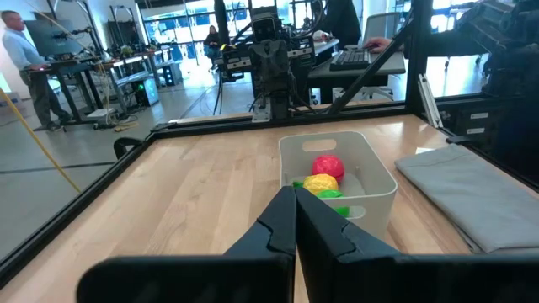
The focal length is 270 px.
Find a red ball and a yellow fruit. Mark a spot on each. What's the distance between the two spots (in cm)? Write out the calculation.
Red ball: at (328, 165), depth ≈ 44.5 cm
Yellow fruit: at (321, 182), depth ≈ 40.5 cm
Offset in the image plane ≈ 3.1 cm
Depth offset = 44.5 - 40.5 = 4.0 cm
Total distance = √(offset in the image plane² + depth offset²) = √(3.1² + 4.0²) = 5.1 cm
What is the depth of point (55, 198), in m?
2.23
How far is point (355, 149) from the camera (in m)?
0.46
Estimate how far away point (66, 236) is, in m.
0.42
